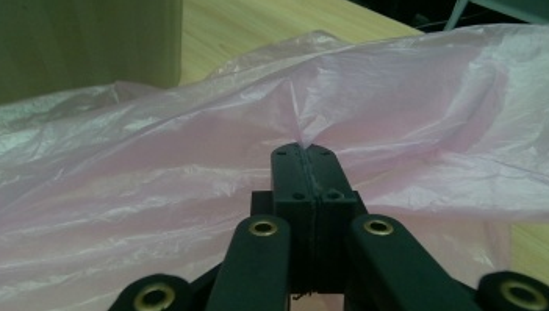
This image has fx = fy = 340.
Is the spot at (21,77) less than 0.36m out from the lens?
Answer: Yes
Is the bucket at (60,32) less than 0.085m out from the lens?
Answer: No
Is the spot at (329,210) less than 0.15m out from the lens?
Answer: Yes
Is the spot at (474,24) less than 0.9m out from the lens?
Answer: No
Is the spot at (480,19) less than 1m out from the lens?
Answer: No
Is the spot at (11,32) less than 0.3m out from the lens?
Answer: Yes
